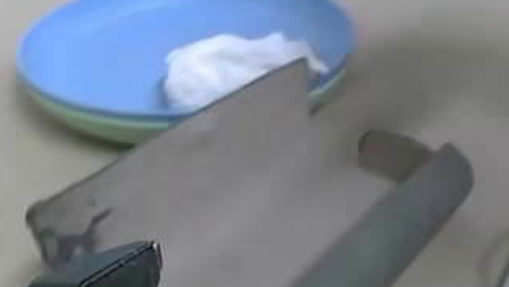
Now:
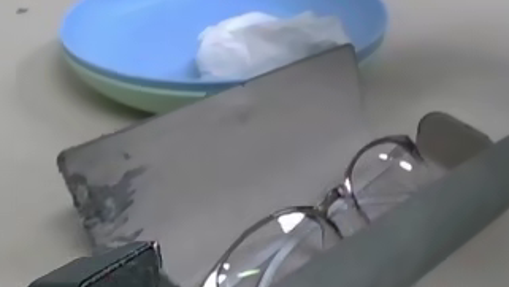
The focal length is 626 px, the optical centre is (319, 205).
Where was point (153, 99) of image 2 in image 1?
[120, 130]
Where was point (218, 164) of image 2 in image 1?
[187, 197]
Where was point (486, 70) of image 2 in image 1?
[446, 75]
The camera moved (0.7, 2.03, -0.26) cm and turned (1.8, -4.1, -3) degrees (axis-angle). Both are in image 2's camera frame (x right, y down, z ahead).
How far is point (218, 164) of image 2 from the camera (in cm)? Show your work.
In image 1: (187, 197)
Lens distortion: small
With the camera's turn undone = (187, 197) rotated by (-1.8, 4.1, 3) degrees = (233, 211)
Parallax in y = 211 − 164 = 47 px
Pixels from centre = 211 − 205 = 6 px
Depth = (focal length × move down − pixels from centre × move ahead) / parallax = (626 × 2.03 − 6 × (-0.26)) / 47 = (1270.78 − (-1.56)) / 47 = 1272.34 / 47 = 27.1 cm
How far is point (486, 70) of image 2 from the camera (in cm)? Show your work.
In image 1: (446, 75)
Lens distortion: small
With the camera's turn undone = (446, 75) rotated by (-1.8, 4.1, 3) degrees = (499, 101)
Parallax in y = 101 − 70 = 31 px
Pixels from centre = 101 − 205 = -104 px
Depth = (focal length × move down − pixels from centre × move ahead) / parallax = (626 × 2.03 − (-104) × (-0.26)) / 31 = (1270.78 − 27.04) / 31 = 1243.74 / 31 = 40.1 cm
